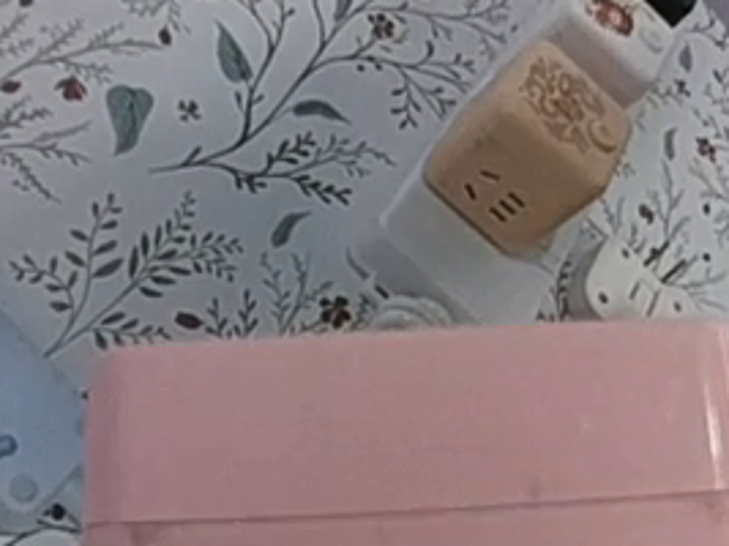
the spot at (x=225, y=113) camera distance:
38cm
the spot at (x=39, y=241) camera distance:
32cm
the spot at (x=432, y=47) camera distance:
47cm
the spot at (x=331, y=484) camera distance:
7cm
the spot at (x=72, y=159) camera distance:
34cm
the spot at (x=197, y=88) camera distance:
38cm
